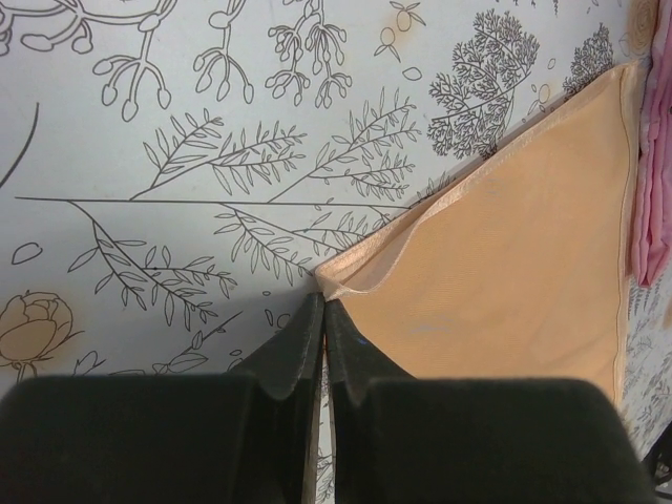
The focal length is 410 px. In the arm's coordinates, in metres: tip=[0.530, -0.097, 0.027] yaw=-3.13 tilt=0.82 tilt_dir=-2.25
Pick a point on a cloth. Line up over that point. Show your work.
Cloth: pixel (498, 280)
Where the gripper would land: (319, 302)
Gap right in the picture ≈ 0.107 m
Gap up in the picture ≈ -0.011 m (measured parallel to the ground, though from here the point appears above the landing spot)
Picture right, in the arm's axes = (cos(yaw), sin(yaw)) = (cos(-3.13), sin(-3.13)) = (-1.000, -0.012)
Picture up, in the arm's axes = (-sin(yaw), cos(yaw)) = (0.012, -1.000)
Move = gap right × picture right + gap up × picture up = 0.107 × (-1.000, -0.012) + (-0.011) × (0.012, -1.000) = (-0.107, 0.010) m
Target = tip + move = (0.530, -0.097) + (-0.107, 0.010) = (0.423, -0.087) m
Distance to move = √((-0.107)² + 0.010²) = 0.107 m
Lined up before the move (within 0.02 m)? 0.107 ≥ 0.02, so no
